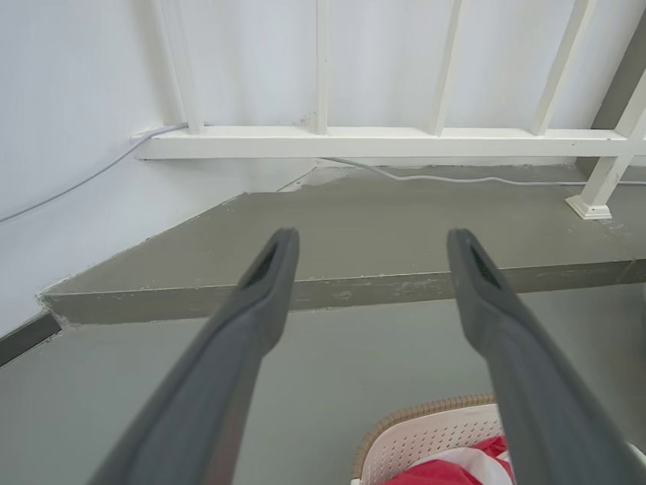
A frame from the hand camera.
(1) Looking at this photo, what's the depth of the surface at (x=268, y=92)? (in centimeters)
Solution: approx. 71 centimeters
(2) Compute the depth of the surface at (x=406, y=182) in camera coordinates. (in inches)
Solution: approx. 33 inches
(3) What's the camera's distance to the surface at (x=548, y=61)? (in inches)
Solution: approx. 30 inches
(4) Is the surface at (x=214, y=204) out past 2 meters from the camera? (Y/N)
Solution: N
